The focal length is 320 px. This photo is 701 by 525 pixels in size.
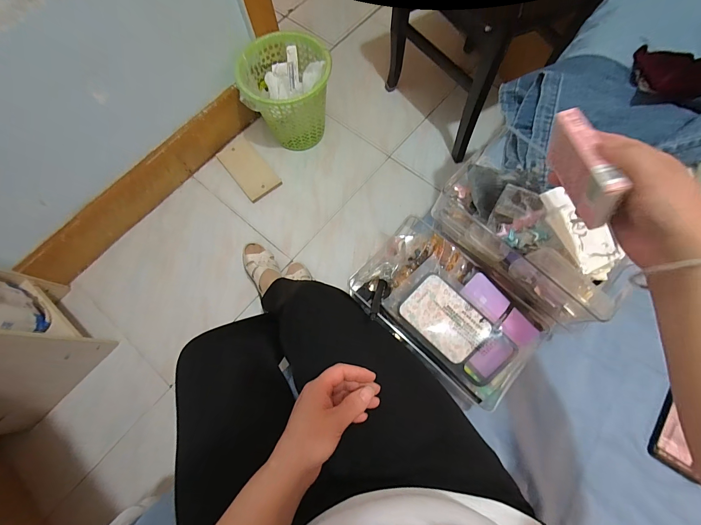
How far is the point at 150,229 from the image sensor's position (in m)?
1.060

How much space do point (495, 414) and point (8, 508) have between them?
1.123 m

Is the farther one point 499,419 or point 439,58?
point 439,58

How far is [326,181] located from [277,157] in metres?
0.216

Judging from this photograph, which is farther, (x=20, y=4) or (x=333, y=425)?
(x=20, y=4)

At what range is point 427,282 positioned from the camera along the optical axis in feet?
1.461

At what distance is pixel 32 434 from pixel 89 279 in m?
0.438

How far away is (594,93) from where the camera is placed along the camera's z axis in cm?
60.4

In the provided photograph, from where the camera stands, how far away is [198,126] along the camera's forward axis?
1.058 m

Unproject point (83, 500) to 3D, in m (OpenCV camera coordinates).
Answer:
(-0.694, 0.618, 0.830)

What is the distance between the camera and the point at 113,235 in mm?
1042

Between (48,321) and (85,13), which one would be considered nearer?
(85,13)

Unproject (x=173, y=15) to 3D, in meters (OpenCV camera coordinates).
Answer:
(-0.464, -0.649, 0.837)

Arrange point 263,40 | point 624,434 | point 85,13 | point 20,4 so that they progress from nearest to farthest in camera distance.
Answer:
1. point 624,434
2. point 20,4
3. point 85,13
4. point 263,40

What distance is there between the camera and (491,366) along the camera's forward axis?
454 millimetres

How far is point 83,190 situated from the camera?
0.984m

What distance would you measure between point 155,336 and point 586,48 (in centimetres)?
133.3

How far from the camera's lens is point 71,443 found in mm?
867

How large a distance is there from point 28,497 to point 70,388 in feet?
0.827

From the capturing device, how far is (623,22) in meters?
0.690

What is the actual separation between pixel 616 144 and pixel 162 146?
1127 mm

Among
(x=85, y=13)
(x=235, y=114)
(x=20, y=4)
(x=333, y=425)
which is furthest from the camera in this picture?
(x=235, y=114)

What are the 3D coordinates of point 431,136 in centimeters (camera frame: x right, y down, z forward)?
(29.7, -45.9, 116.4)
